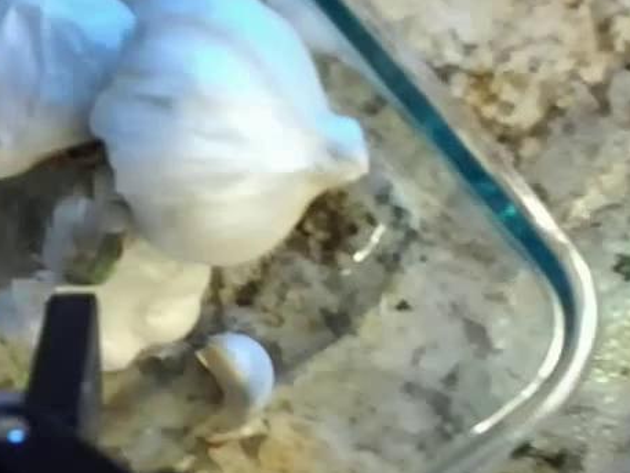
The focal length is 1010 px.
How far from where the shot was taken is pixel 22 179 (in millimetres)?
255

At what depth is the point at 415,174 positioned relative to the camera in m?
0.27

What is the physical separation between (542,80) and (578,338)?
2.94 inches

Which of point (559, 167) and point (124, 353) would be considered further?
point (559, 167)

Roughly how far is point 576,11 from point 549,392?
0.314 feet

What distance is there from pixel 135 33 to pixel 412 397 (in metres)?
0.13

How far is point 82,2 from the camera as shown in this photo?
0.21 m

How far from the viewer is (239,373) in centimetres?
25.6

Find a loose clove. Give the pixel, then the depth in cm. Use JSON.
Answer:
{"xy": [246, 368], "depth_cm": 25.7}

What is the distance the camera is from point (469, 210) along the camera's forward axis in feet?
0.90

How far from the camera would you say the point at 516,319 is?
0.28 metres

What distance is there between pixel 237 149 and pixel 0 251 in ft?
0.32

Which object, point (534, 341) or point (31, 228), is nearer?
point (31, 228)

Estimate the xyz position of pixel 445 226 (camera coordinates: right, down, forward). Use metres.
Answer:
(0.034, -0.002, 0.273)

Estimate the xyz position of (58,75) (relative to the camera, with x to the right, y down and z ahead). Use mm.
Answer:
(-54, -34, 208)

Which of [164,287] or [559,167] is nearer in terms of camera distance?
[164,287]

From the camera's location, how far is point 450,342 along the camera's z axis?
0.924ft

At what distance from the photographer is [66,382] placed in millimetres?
125
